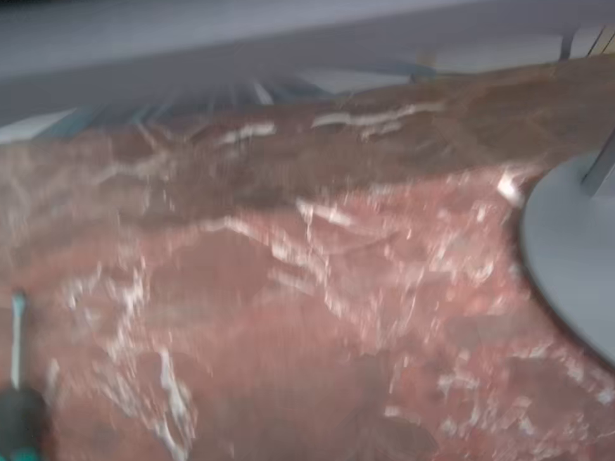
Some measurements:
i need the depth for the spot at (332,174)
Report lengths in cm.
34.6
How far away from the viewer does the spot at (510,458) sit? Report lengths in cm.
20.0
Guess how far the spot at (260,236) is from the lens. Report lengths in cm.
30.2
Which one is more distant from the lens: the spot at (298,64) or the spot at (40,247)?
spot at (40,247)
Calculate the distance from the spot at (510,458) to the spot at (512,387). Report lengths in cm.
3.6
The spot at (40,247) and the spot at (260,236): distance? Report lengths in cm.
16.4
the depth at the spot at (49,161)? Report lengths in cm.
37.0
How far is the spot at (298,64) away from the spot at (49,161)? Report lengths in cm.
37.1
